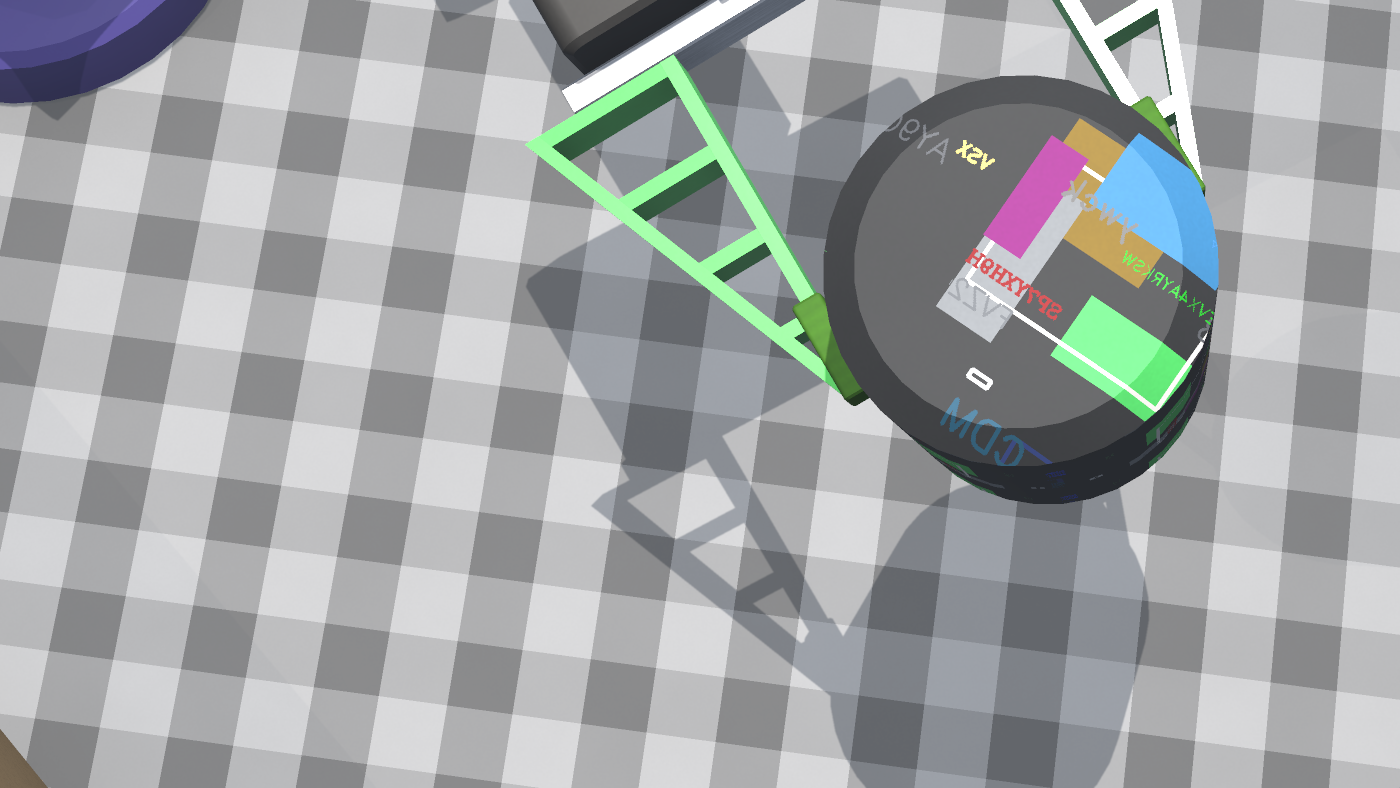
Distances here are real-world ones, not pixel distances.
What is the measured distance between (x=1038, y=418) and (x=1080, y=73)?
18.40 inches

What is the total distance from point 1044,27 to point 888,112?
58mm

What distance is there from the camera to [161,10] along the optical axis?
942 mm

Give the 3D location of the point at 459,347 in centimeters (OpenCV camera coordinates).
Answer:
(-7.4, -1.4, 93.8)

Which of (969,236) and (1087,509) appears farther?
(1087,509)

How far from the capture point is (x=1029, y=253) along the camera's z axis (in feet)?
1.689

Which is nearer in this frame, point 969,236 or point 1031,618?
point 969,236

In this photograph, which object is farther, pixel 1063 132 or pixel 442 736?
pixel 442 736

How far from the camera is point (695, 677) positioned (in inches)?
35.75

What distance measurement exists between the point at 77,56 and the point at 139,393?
10.5 cm

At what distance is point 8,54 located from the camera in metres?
0.930

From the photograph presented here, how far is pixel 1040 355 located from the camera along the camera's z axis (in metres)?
0.513

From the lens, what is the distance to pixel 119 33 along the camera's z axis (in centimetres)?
93.5

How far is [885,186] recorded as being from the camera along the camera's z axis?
1.705 feet

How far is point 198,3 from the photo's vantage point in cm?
96.2

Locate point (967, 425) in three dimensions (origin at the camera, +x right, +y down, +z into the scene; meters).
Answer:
(0.045, 0.005, 0.515)

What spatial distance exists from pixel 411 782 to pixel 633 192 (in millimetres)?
349
